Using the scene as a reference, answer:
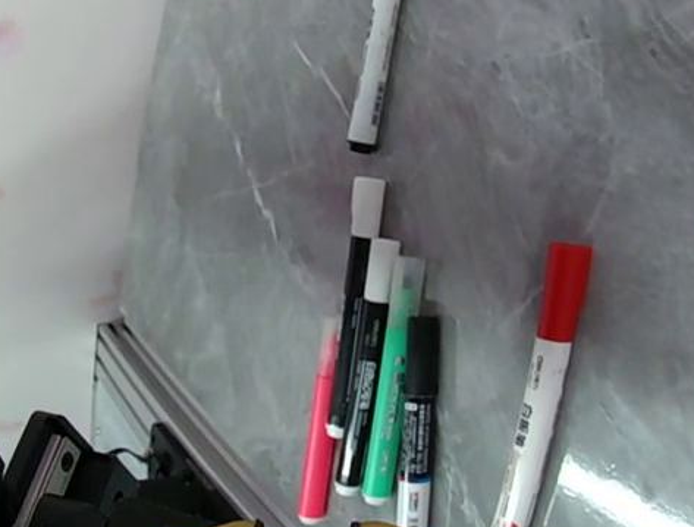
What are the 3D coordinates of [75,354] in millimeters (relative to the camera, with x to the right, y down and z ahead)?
(-334, 115, 713)

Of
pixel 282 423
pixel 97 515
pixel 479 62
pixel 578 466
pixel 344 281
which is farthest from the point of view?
pixel 282 423

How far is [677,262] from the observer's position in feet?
0.676

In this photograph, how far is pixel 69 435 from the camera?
6.18 inches

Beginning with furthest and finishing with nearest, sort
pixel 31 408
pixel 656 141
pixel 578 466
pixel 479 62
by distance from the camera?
pixel 31 408 → pixel 479 62 → pixel 578 466 → pixel 656 141

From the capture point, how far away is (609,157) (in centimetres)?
22.9

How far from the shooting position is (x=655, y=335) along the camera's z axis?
0.213 meters

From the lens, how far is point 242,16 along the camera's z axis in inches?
18.12

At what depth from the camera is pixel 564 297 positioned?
0.232 meters

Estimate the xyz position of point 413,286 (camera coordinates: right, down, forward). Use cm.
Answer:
(3.3, 1.2, 30.7)

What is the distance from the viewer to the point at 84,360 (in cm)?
72.3

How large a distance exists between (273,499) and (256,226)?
0.194 meters

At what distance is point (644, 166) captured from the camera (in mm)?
217

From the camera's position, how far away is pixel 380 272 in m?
0.316

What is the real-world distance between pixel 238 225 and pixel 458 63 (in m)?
0.223

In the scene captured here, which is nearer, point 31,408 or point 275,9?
point 275,9

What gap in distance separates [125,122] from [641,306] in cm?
59.8

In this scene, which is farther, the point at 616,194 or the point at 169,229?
the point at 169,229

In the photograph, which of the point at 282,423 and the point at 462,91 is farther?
the point at 282,423

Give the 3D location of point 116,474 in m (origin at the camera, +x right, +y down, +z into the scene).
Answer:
(-0.067, 0.063, 0.167)

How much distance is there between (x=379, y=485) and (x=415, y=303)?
0.097 metres

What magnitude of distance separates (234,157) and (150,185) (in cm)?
17.5

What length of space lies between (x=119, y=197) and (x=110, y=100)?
114mm
